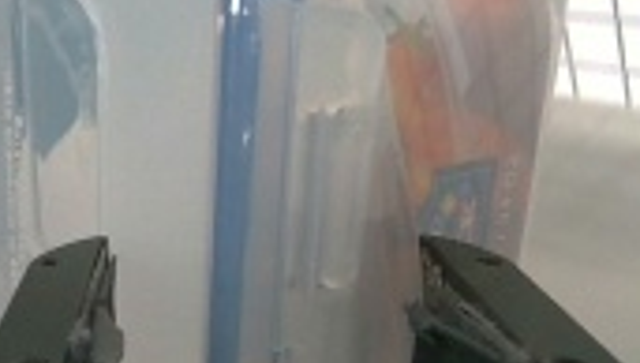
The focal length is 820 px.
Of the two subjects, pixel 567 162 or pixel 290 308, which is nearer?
pixel 290 308

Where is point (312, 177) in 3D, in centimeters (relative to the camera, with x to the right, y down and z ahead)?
(-0.1, 0.0, 8.8)

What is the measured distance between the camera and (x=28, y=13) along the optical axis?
127 millimetres

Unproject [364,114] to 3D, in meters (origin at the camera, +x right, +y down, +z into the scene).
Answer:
(0.004, -0.007, 0.091)

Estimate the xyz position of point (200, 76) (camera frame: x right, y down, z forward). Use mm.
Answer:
(-13, -11, 87)

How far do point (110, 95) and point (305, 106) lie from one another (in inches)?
1.24

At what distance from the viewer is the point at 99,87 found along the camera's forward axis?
106 millimetres

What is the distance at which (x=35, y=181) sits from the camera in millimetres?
137

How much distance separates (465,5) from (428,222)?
2.7 centimetres

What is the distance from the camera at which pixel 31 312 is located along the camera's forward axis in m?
0.076

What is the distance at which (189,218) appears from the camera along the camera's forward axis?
0.091 meters

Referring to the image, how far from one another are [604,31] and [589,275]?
5.95 inches

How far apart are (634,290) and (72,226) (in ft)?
0.797

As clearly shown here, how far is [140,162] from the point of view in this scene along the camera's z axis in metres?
0.097

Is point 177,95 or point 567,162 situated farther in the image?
point 567,162

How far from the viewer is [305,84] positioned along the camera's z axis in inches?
3.32

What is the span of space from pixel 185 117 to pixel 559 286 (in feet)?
0.853

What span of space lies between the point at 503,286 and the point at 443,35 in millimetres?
32

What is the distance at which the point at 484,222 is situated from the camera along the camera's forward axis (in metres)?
0.127

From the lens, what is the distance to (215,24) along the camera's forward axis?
0.084 metres

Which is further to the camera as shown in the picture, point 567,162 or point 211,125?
point 567,162
